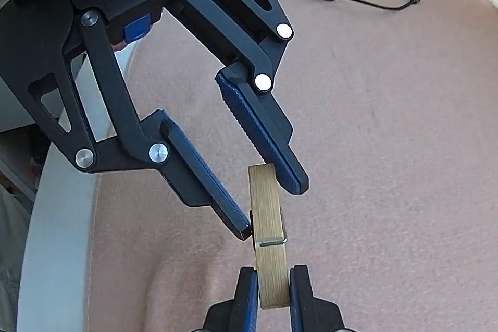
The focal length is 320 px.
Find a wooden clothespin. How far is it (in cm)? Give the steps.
Pixel: (268, 211)
Opposite edges: (252, 237), (286, 234)
Span in pixels = √((286 - 252)² + (237 - 234)²) = 34 px
True span ≈ 1.3 cm
Distance = focal length · true span / span in pixels = 320 · 1.3 / 34 = 12.2 cm
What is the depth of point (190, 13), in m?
0.110
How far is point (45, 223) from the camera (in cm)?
17.8
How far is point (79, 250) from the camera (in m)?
0.170
